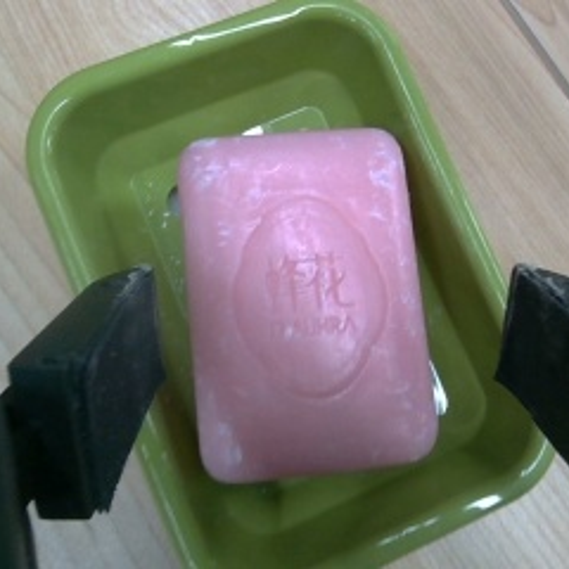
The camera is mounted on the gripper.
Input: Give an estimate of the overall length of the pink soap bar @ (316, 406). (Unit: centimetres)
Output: 7.5 centimetres
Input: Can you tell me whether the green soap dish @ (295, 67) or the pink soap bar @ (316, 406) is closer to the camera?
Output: The pink soap bar
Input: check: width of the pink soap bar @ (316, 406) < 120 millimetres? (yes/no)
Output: Yes
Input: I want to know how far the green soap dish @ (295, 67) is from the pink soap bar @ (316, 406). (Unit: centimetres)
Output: 9.1 centimetres
